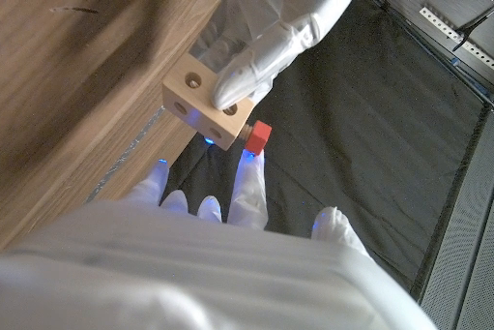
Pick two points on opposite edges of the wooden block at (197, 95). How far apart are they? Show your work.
Actual size ~ 5.2 cm
Endpoints: (167, 74), (241, 127)
Apparent size = sqrt((241 - 167)**2 + (127 - 74)**2) = 91 px
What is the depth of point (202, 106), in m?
0.132
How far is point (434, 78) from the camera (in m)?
0.848
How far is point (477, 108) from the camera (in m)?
0.865
